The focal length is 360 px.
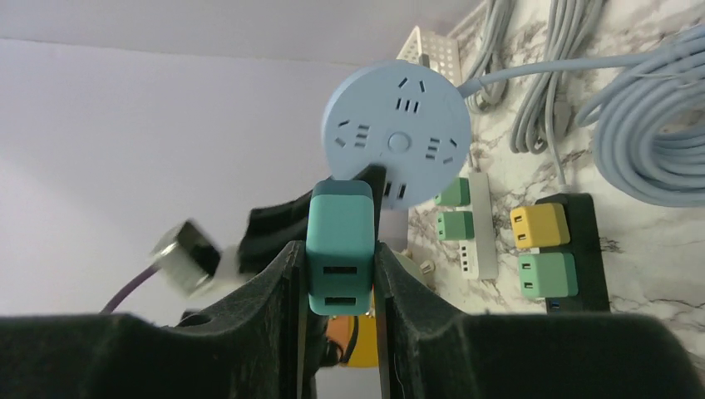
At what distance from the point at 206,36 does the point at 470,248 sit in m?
0.658

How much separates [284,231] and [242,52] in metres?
0.680

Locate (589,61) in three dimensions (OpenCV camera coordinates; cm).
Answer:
(19.6, -11.7, 29.8)

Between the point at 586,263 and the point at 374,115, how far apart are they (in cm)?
25.9

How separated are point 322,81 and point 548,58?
22.60 inches

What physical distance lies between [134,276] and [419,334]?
900 millimetres

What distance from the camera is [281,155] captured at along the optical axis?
843 mm

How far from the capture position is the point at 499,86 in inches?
19.19

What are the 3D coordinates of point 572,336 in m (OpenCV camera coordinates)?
(0.020, 0.012, 0.033)

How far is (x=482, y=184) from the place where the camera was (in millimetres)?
539

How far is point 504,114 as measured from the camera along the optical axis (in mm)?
505

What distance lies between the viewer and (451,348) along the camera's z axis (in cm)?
3.5

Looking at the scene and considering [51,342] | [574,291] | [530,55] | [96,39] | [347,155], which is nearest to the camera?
[51,342]

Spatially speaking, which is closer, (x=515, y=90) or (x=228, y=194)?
(x=515, y=90)

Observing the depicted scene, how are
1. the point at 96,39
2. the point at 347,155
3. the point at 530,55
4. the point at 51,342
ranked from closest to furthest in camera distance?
the point at 51,342
the point at 347,155
the point at 530,55
the point at 96,39

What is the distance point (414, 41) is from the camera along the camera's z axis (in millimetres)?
642

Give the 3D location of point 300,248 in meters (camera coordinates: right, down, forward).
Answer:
(-0.020, 0.017, 0.131)

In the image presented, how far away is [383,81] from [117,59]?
787 millimetres

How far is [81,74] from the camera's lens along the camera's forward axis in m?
0.758

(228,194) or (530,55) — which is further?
(228,194)

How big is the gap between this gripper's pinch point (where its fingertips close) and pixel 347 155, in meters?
0.119

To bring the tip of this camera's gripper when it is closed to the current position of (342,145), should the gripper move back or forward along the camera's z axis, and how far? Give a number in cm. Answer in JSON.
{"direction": "forward", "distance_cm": 10.4}

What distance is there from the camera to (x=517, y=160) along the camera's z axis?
47.7cm

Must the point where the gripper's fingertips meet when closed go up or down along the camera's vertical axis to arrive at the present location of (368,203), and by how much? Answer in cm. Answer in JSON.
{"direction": "up", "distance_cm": 1.8}

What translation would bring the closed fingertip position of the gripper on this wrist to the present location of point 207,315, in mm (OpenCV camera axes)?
(-25, 5, -75)

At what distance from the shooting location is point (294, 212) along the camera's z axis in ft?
0.981

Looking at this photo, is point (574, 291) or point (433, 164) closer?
point (433, 164)
